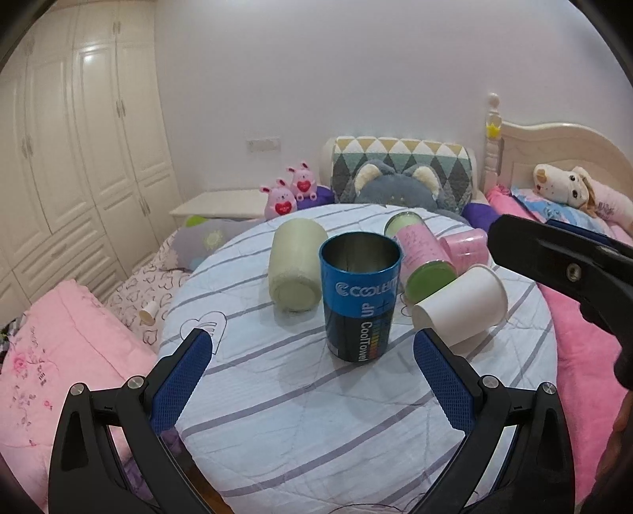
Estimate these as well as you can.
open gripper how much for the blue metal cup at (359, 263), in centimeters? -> 5.9 cm
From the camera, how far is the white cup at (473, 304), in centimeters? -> 18.8 cm
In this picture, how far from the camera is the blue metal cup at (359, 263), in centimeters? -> 23.1 cm
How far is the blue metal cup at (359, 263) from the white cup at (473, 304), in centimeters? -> 12.0 cm
